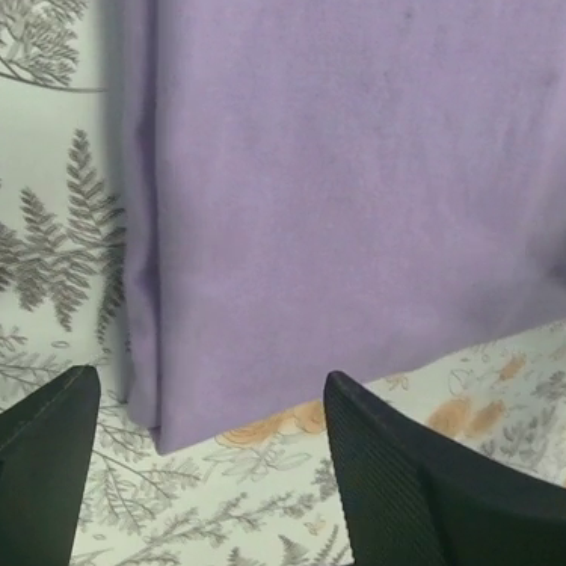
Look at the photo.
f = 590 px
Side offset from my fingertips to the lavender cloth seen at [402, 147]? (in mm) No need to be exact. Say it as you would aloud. Right: sixty-one millimetres
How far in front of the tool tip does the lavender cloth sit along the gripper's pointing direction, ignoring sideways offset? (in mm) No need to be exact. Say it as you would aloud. Seventy-seven millimetres
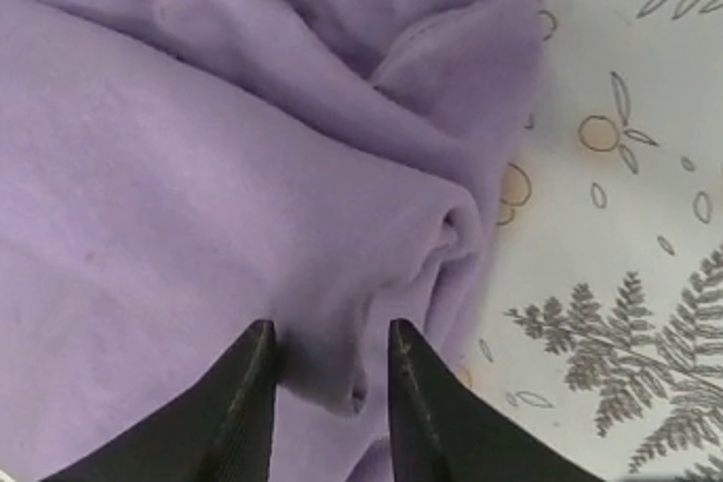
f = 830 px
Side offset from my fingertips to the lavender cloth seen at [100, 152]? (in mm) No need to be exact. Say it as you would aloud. Left: forty-five millimetres
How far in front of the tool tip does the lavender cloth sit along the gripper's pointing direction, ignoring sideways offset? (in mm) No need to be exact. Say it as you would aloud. Thirty-four millimetres
